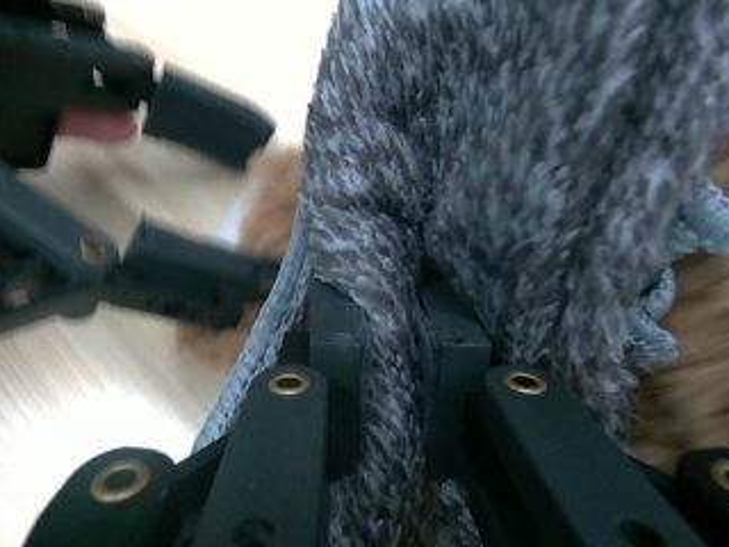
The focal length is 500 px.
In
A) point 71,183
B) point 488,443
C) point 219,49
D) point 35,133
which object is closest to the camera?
point 488,443

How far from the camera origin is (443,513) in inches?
3.42

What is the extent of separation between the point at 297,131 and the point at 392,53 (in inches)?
4.37

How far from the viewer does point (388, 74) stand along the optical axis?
8.5cm

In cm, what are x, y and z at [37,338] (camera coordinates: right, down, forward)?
(-10.6, 2.1, 15.3)

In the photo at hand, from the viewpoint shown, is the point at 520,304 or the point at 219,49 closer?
the point at 520,304

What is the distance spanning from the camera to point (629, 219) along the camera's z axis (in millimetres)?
73

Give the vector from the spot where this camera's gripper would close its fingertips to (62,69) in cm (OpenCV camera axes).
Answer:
(-8.5, -6.3, 1.9)

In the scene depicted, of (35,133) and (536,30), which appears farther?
(35,133)

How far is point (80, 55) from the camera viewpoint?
5.23 inches

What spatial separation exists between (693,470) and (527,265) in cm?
3.4

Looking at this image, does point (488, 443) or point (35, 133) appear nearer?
point (488, 443)

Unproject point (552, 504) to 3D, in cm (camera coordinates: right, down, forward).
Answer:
(1.9, 2.4, 5.2)

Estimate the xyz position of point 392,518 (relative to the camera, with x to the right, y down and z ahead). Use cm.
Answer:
(0.5, 4.0, 8.0)

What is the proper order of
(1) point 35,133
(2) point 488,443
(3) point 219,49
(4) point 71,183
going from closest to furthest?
(2) point 488,443 → (1) point 35,133 → (4) point 71,183 → (3) point 219,49

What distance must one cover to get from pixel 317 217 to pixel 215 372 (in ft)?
0.265

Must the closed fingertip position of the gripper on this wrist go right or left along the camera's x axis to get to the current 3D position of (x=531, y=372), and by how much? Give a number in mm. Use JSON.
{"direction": "right", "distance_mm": 23}

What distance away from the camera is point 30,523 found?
0.428ft

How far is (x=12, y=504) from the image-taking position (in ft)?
0.435

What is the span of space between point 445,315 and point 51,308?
79 millimetres

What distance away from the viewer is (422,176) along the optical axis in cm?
8.9

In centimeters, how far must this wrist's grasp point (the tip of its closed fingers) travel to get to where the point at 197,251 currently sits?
4.6

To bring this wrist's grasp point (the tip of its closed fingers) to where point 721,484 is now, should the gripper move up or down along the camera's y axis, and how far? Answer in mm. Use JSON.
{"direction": "down", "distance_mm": 18}

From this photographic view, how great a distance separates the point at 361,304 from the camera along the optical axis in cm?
8.5

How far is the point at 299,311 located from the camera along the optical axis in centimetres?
9.2
